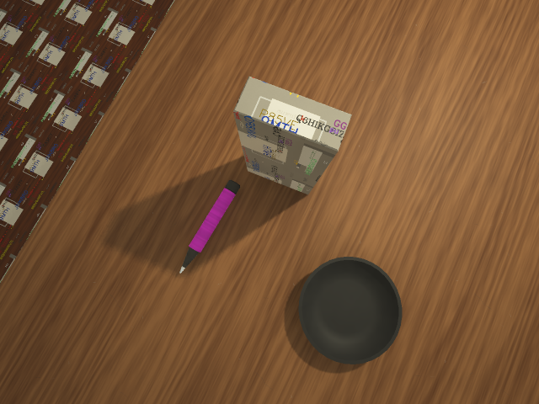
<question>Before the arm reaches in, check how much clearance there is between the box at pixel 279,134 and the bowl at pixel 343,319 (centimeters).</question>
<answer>6.5 centimeters.</answer>
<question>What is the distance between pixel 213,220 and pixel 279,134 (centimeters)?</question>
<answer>13.5 centimeters.</answer>
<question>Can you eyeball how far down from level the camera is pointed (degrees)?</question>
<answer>81°.</answer>
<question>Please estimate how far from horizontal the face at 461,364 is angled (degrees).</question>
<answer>0°.</answer>
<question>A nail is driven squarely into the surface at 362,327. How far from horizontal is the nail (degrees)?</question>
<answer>88°.</answer>
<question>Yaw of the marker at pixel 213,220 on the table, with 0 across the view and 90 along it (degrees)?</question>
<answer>60°.</answer>
